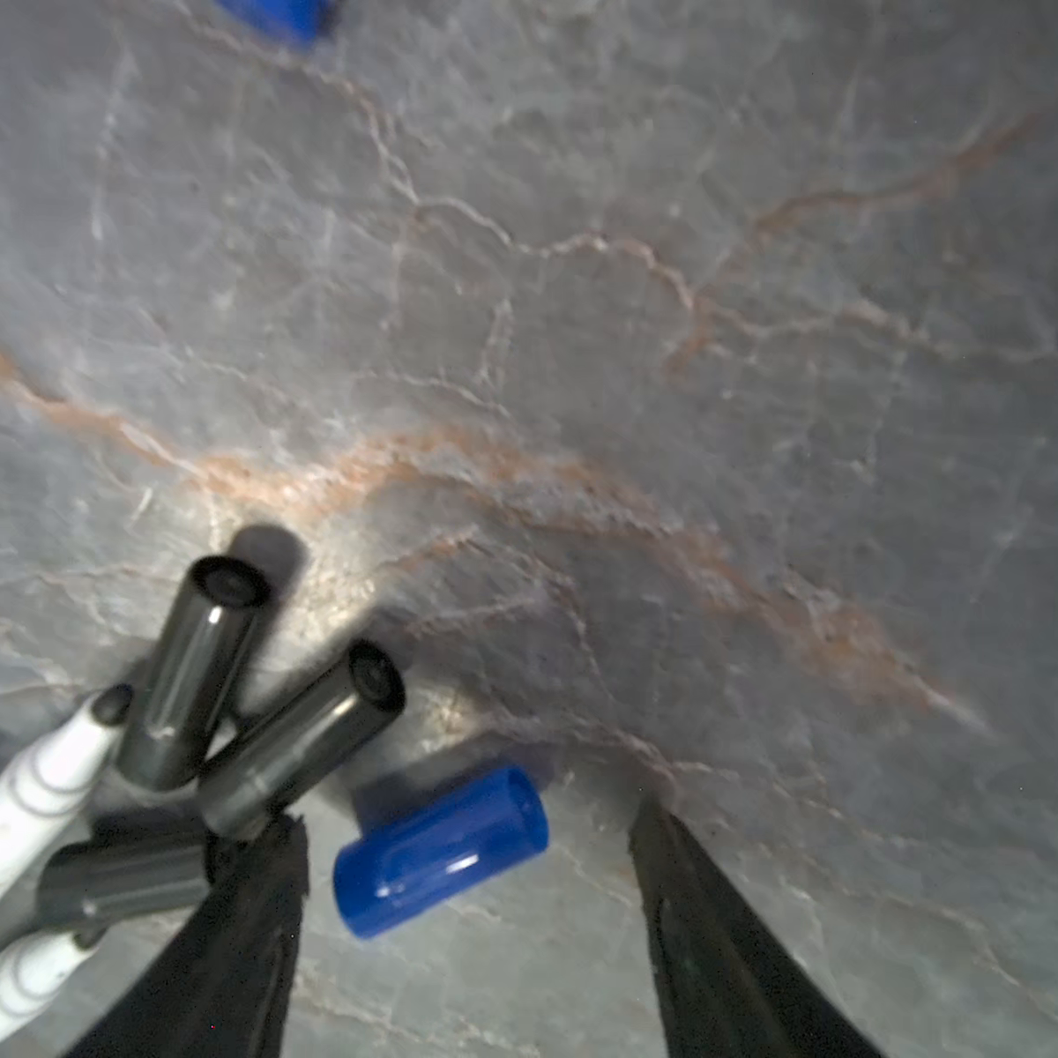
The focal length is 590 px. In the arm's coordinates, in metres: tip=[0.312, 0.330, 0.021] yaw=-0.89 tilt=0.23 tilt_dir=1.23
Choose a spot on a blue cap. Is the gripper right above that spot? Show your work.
Blue cap: at (440, 853)
Where the gripper would land: (464, 847)
Offset right in the picture: about -0.004 m
Offset up in the picture: about 0.002 m
Picture right, in the arm's axes = (cos(yaw), sin(yaw)) = (cos(-0.89), sin(-0.89)) = (0.629, -0.777)
Picture up, in the arm's axes = (-sin(yaw), cos(yaw)) = (0.777, 0.629)
Move = offset right * picture right + offset up * picture up = -0.004 * (0.629, -0.777) + 0.002 * (0.777, 0.629) = (-0.001, 0.004) m
Target = tip + move = (0.312, 0.330) + (-0.001, 0.004) = (0.311, 0.334) m
Distance to move = sqrt((-0.001)^2 + 0.004^2) = 0.004 m
Lined up (within 0.02 m)? 0.004 < 0.02, so yes
